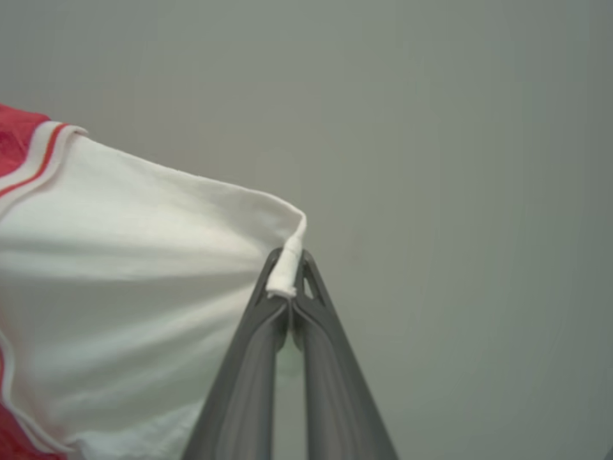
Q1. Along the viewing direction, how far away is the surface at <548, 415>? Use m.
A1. 0.298 metres

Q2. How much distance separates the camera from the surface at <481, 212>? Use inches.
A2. 9.4 inches

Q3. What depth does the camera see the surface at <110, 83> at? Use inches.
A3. 9.5 inches

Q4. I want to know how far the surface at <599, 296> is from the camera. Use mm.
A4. 263 millimetres

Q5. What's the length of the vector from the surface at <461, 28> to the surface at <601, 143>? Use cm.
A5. 13.0 centimetres

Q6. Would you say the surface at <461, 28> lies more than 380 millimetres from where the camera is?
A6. no

